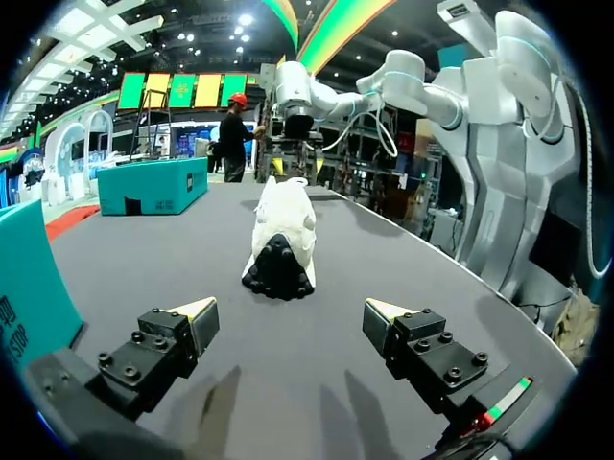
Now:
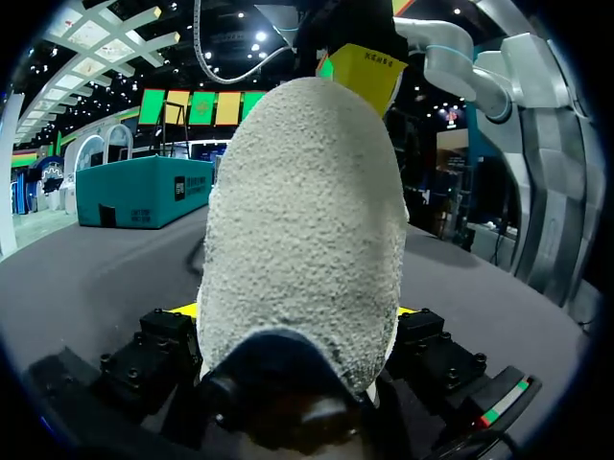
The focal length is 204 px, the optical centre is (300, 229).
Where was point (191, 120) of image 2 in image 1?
[170, 102]
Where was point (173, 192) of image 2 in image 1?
[186, 185]
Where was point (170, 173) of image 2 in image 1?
[185, 172]
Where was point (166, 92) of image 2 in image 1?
[146, 75]
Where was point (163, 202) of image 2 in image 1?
[181, 194]
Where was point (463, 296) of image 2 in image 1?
[379, 254]
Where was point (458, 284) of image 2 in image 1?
[379, 247]
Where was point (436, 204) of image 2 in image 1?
[411, 188]
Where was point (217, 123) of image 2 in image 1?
[196, 105]
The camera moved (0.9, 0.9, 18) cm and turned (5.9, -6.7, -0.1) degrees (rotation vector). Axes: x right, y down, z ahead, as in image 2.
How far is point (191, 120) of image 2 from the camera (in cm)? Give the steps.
Same point in image 1: (170, 102)
Lens distortion: too large to triangulate
Estimated depth ≈ 443.7 cm
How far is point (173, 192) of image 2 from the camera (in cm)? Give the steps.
Same point in image 1: (186, 185)
Lens distortion: too large to triangulate
Estimated depth ≈ 37.2 cm
